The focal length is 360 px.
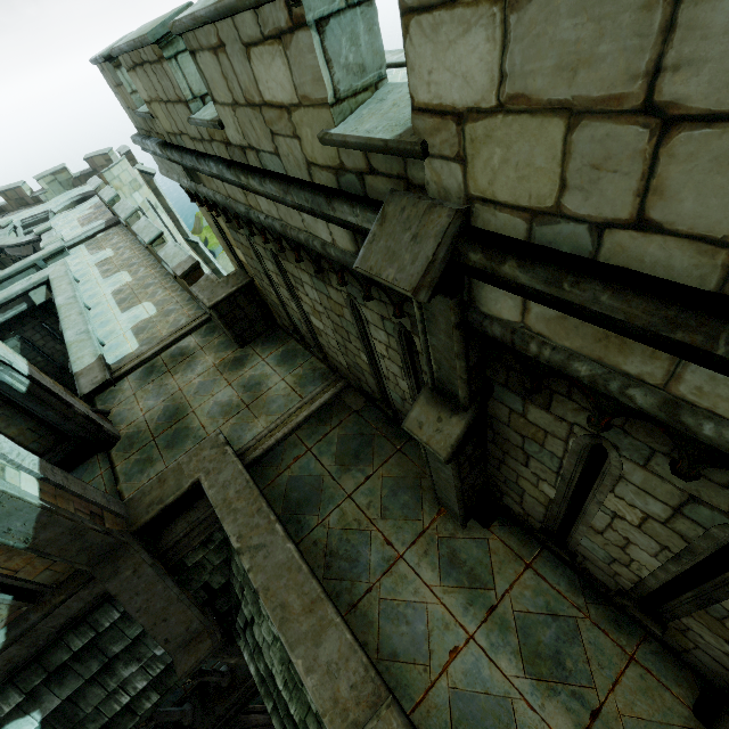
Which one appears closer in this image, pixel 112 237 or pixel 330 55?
pixel 330 55

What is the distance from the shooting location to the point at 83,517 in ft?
17.6

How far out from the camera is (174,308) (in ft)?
40.7

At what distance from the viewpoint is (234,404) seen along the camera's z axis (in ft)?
27.2

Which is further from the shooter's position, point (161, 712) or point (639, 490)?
point (161, 712)

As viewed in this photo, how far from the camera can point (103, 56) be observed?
5.84 m

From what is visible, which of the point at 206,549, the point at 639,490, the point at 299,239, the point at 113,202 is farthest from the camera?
the point at 113,202

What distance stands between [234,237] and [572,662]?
872 centimetres

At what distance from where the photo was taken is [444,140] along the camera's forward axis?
192 cm

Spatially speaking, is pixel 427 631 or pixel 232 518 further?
pixel 232 518

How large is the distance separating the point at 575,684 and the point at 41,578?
293 inches

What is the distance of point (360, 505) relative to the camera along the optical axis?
612 centimetres

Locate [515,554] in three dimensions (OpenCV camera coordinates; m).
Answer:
(2.12, 2.66, 5.11)

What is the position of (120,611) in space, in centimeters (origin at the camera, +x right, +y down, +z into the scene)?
(-421, 425, 628)

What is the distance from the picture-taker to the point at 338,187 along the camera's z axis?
9.78ft

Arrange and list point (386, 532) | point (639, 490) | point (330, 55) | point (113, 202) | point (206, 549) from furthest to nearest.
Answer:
point (113, 202) > point (206, 549) > point (386, 532) > point (639, 490) > point (330, 55)

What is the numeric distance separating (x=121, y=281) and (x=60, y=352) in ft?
21.1

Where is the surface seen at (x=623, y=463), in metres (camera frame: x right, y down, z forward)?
(1.97, 0.75, 2.77)

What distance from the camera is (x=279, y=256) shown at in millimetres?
6117

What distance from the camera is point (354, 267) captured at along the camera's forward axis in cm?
255

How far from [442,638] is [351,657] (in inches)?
49.1

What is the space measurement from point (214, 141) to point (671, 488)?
571 centimetres

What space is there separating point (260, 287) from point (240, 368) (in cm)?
206
